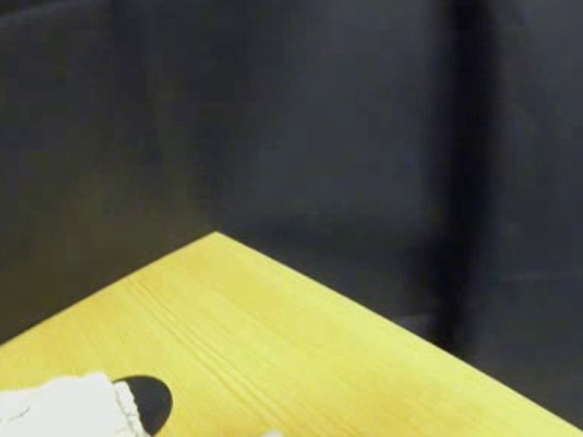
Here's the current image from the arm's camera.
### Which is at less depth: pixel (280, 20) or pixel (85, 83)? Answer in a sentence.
When pixel (280, 20) and pixel (85, 83) are compared by distance to the camera, the closer is pixel (85, 83).

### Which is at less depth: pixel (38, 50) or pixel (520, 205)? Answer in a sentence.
When pixel (38, 50) and pixel (520, 205) are compared by distance to the camera, the closer is pixel (38, 50).

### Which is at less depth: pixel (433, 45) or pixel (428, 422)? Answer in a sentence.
When pixel (433, 45) and pixel (428, 422) are compared by distance to the camera, the closer is pixel (428, 422).

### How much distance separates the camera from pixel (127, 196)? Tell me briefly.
The scene depth at pixel (127, 196) is 31 cm.

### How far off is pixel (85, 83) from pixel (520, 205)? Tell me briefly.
The distance of pixel (520, 205) from pixel (85, 83) is about 36 cm.

